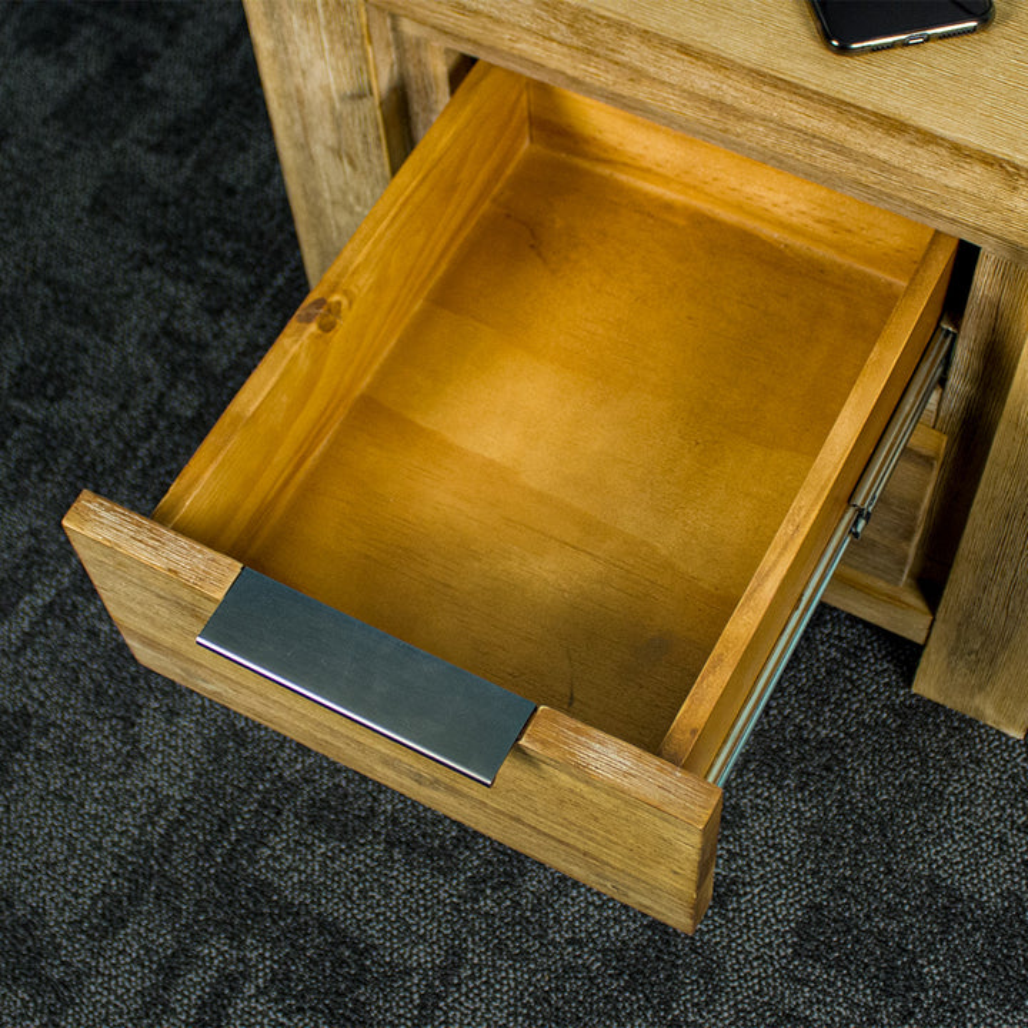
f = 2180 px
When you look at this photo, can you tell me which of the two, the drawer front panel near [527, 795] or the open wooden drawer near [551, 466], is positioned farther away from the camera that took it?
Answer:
open wooden drawer
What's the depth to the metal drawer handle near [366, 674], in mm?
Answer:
970
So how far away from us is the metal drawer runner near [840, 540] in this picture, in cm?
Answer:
106.3
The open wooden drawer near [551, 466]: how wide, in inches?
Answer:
15.1
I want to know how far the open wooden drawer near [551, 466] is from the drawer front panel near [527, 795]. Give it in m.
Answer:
0.214
